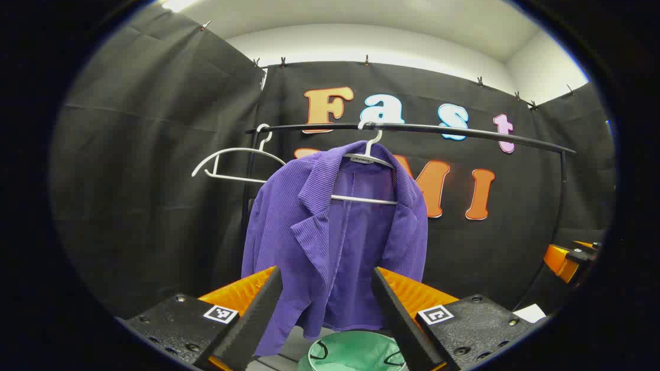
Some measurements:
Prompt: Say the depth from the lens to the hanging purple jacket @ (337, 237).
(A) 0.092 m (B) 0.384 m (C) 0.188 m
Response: (B) 0.384 m

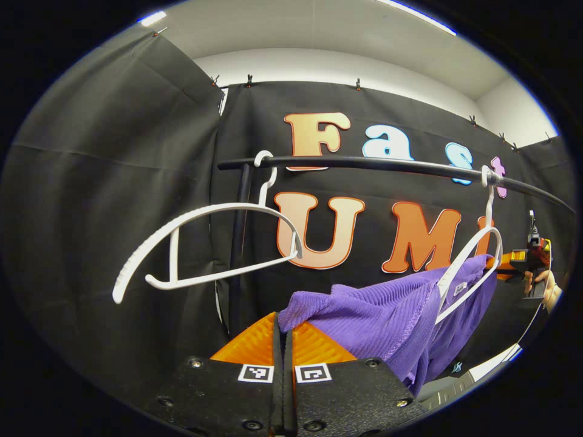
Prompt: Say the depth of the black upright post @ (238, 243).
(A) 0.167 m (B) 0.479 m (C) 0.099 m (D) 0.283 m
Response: (D) 0.283 m

